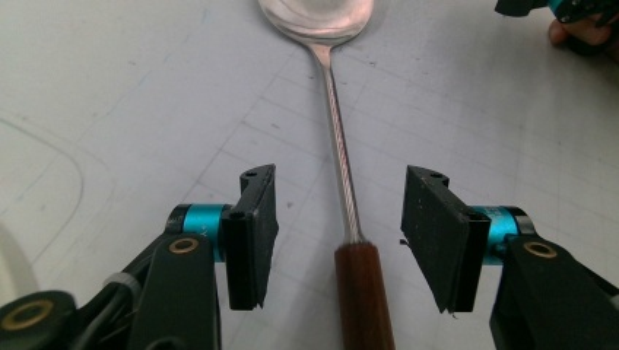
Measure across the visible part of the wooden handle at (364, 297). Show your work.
True span ~ 1.7 cm
Opposite edges: (340, 300), (385, 295)
Apparent span = sqrt((385 - 340)**2 + (300 - 295)**2) = 45 px
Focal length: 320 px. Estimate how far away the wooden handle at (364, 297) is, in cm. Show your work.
Distance = focal length * true span / apparent span = 320 * 1.7 / 45 = 12.1 cm
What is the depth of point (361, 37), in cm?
20.9
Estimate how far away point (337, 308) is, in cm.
12.7
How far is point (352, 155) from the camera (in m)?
0.163
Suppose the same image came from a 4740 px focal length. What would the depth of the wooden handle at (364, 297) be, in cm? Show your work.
Distance = focal length * true span / apparent span = 4740 * 1.7 / 45 = 179.1 cm
